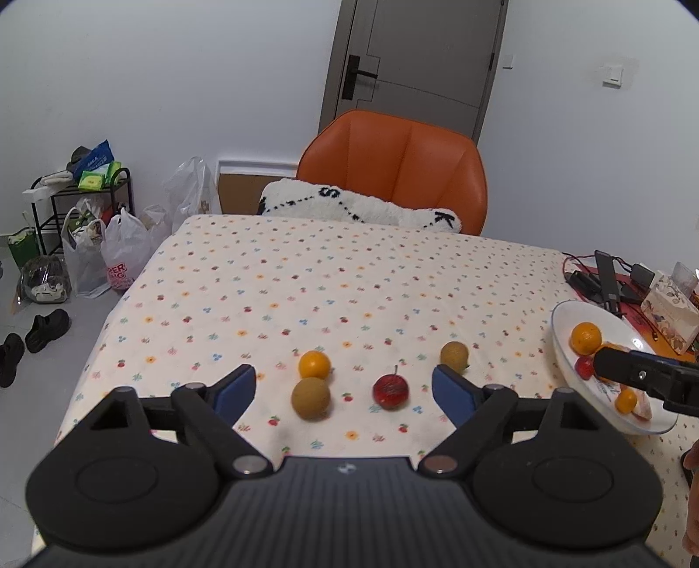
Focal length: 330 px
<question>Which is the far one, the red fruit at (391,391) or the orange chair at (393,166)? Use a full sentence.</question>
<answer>When the red fruit at (391,391) and the orange chair at (393,166) are compared by camera distance, the farther is the orange chair.</answer>
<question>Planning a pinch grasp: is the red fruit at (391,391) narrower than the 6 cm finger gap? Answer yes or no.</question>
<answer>Yes</answer>
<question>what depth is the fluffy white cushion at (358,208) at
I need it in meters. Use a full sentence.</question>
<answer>The distance between the lens and the fluffy white cushion at (358,208) is 0.726 m.</answer>
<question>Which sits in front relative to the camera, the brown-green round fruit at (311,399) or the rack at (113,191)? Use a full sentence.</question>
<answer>Comparing how far the brown-green round fruit at (311,399) and the rack at (113,191) are from the camera, the nearer is the brown-green round fruit.</answer>
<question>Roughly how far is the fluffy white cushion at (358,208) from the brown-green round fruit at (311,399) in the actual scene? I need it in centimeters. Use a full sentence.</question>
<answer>The distance from the fluffy white cushion at (358,208) to the brown-green round fruit at (311,399) is 59.0 cm.</answer>
